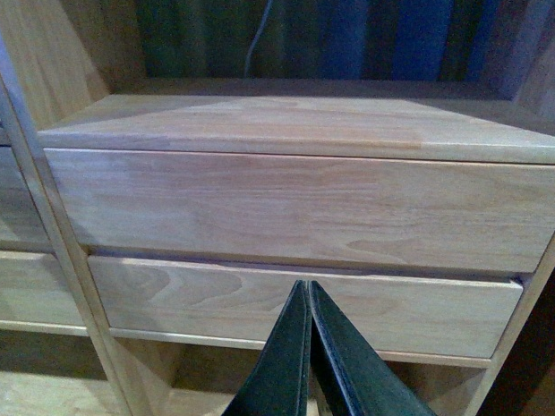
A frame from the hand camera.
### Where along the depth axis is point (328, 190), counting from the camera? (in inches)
14.7 inches

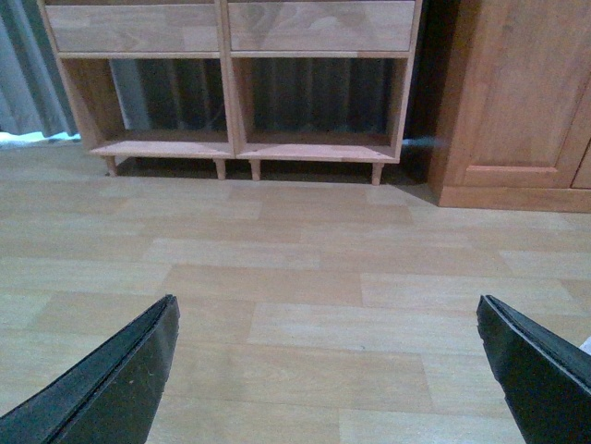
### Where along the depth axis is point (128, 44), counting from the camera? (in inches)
45.4 inches

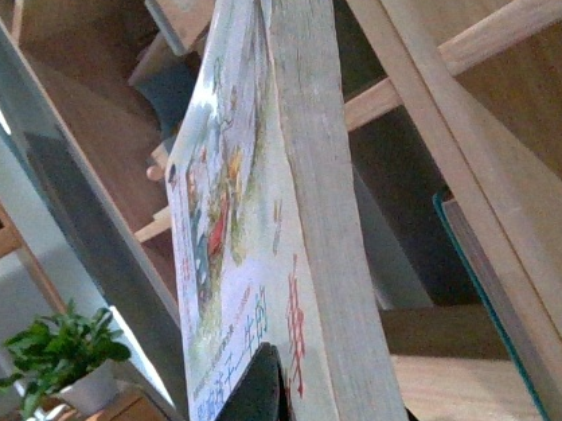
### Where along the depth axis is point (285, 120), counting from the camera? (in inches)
3.2 inches

